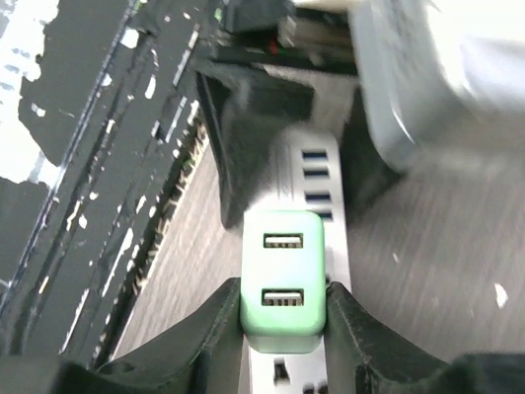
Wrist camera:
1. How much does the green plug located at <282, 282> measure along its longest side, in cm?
The longest visible dimension of the green plug located at <282, 282> is 4.4 centimetres.
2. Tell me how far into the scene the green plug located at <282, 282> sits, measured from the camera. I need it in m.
In camera coordinates, the green plug located at <282, 282> has a depth of 0.126 metres.
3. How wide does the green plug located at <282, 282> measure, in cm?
The span of the green plug located at <282, 282> from edge to edge is 2.5 centimetres.
